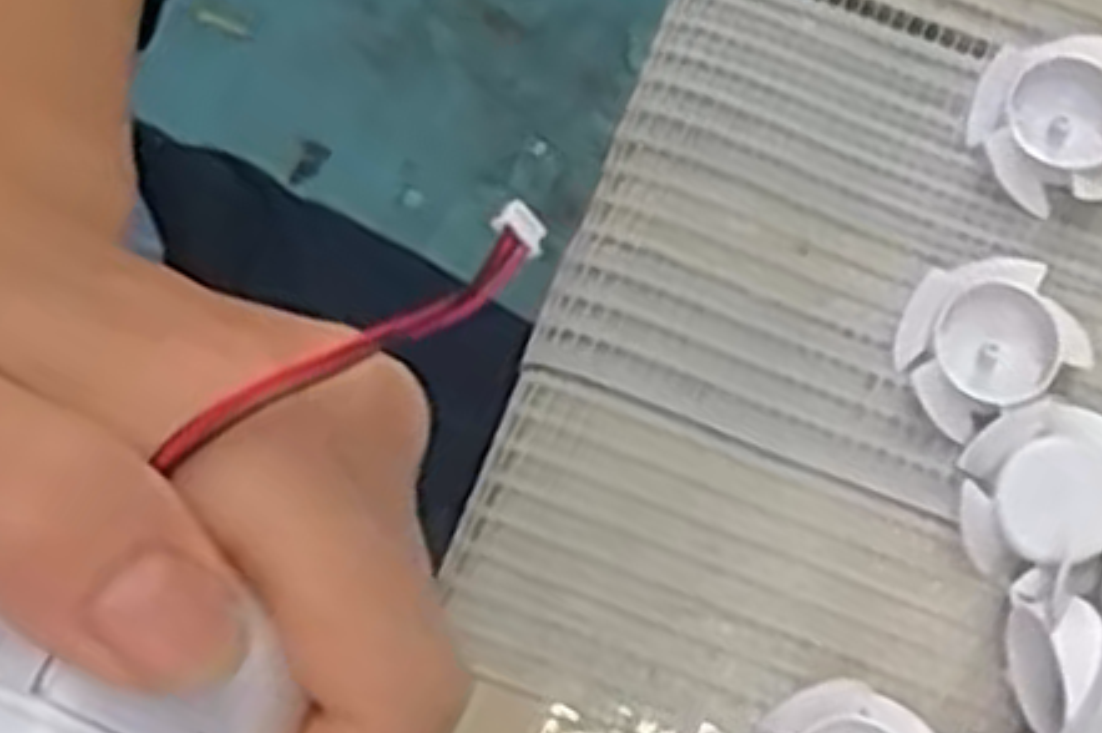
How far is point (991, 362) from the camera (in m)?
0.359
